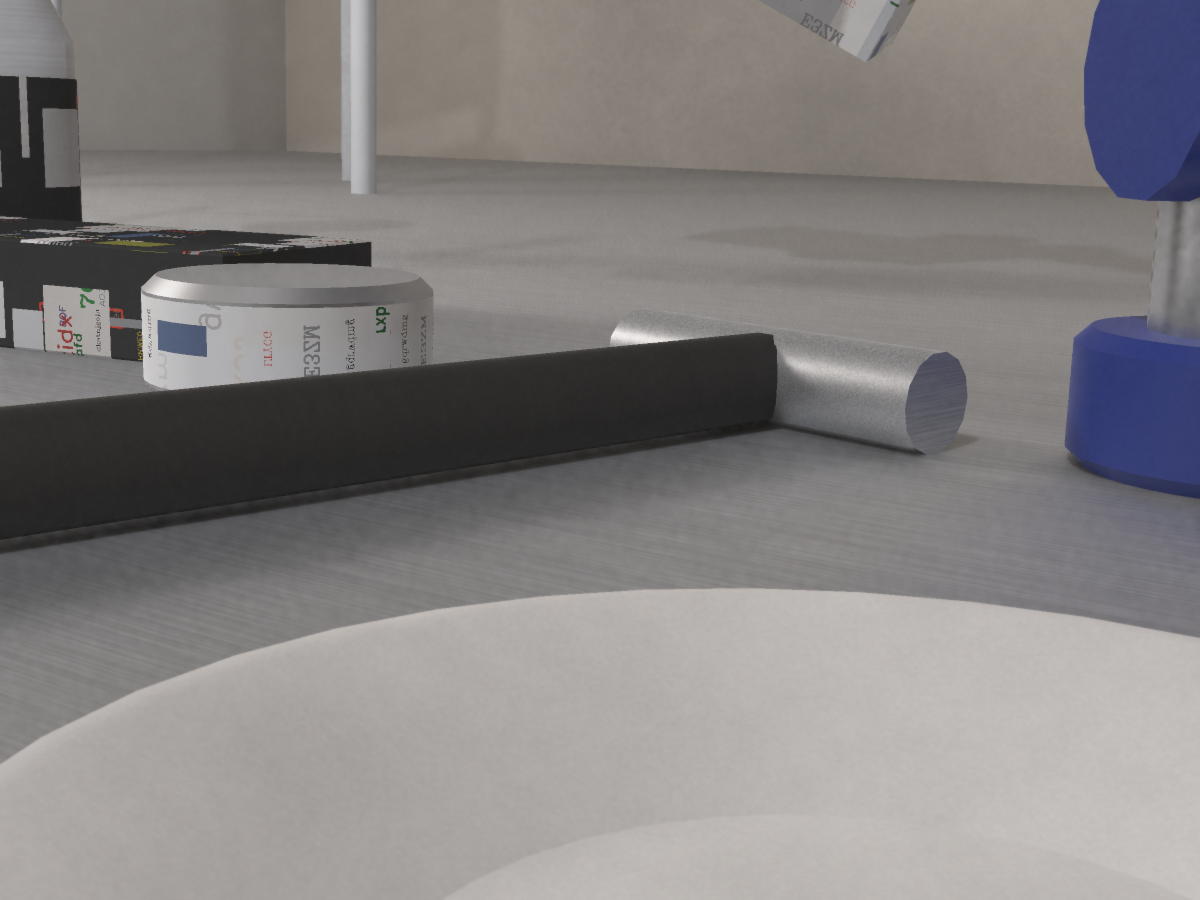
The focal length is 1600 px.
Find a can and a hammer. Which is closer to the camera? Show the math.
Can: at (281, 322), depth ~ 43.4 cm
Hammer: at (460, 417), depth ~ 36.0 cm
Depths: 36.0 < 43.4
Closer: hammer
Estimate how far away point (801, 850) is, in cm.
17.4
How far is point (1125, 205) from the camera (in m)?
2.027
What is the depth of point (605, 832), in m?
0.177
